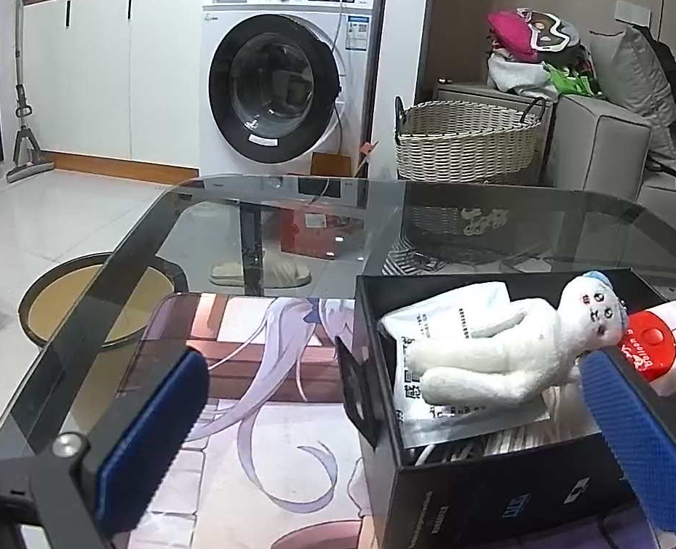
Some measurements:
Need the closer of the surface at 618,277 and the surface at 260,163 to the camera.

The closer one is the surface at 618,277.

Need the closer of the surface at 551,148 and the surface at 166,230 to the camera.

The closer one is the surface at 166,230.

Need the closer of the surface at 289,486 and the surface at 120,19 to the camera.

The closer one is the surface at 289,486.

Distance of the surface at 660,69 from the lens?

Its depth is about 40.6 in.

For the log: distance between the surface at 618,277 and the surface at 660,69?

I'd say 51.7 in.

